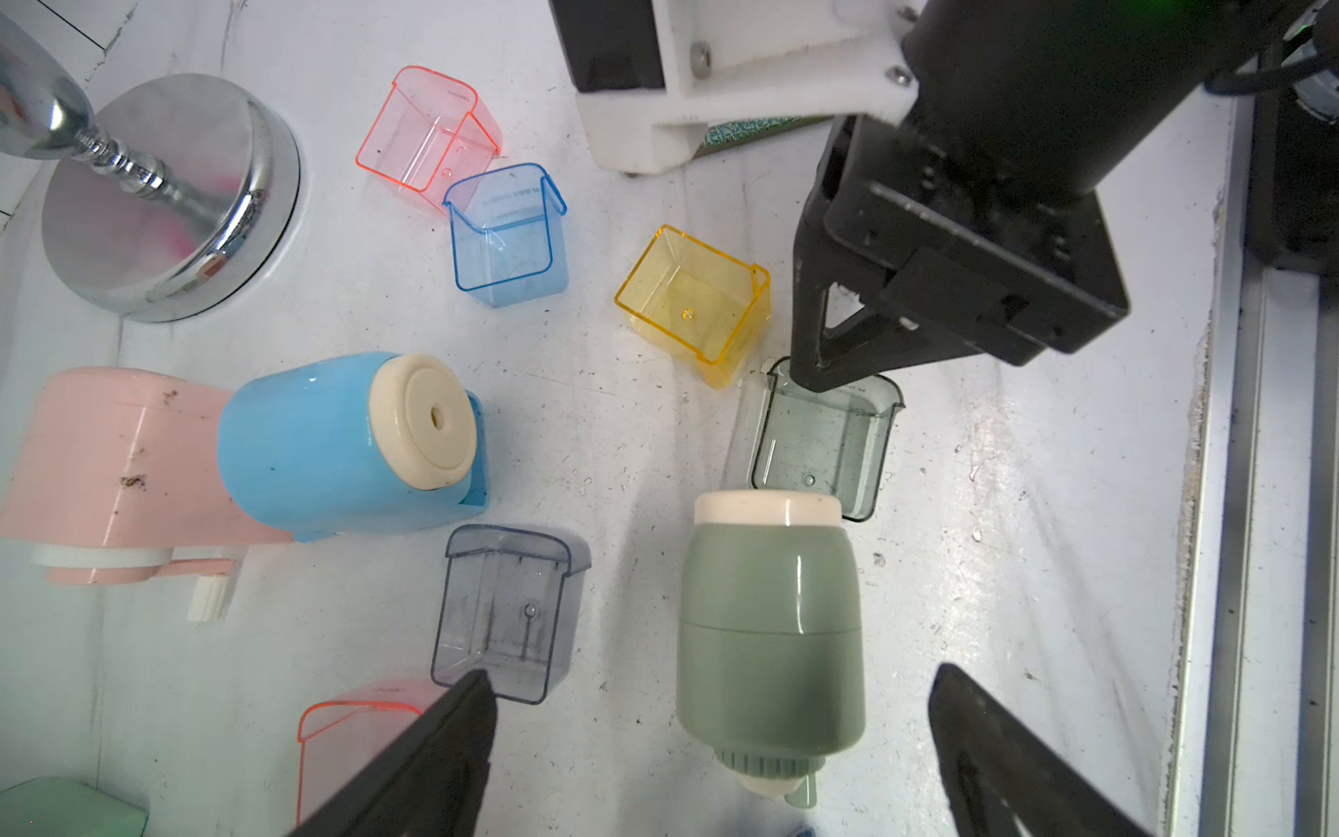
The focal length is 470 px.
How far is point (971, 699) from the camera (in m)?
0.08
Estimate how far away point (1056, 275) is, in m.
0.09
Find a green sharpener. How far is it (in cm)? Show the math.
Location: (772, 630)
Opposite edges: (677, 652), (862, 650)
Apparent size = √((862 − 677)² + (652 − 650)²) = 185 px
Physical size ≈ 5.1 cm
Distance = focal length × physical size ÷ apparent size = 470 × 5.1 ÷ 185 = 13.0 cm
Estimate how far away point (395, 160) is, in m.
0.28
